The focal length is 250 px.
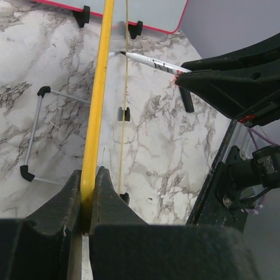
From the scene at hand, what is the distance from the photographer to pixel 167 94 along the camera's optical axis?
2.028 feet

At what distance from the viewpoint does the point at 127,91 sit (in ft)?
1.725

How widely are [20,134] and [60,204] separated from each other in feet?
0.960

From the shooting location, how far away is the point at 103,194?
100mm

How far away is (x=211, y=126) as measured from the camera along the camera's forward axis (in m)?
0.697

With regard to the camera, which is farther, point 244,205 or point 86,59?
point 244,205

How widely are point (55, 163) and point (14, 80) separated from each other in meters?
0.141

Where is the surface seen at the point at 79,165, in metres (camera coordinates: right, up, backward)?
(-0.096, -0.041, -0.390)

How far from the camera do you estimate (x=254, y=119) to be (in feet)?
0.968

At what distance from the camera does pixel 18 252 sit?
3.1cm

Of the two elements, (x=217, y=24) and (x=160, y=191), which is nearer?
(x=160, y=191)

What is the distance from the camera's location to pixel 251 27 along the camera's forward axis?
0.746 m

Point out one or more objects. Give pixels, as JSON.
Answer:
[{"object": "wire stand", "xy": [33, 134]}]

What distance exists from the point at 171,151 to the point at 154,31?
0.339 m

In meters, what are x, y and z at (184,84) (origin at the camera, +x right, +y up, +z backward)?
(0.049, 0.062, -0.297)

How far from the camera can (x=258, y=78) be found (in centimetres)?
25.2

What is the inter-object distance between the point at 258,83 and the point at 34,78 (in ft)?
1.027

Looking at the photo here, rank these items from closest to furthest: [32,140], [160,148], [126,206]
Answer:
[126,206]
[32,140]
[160,148]
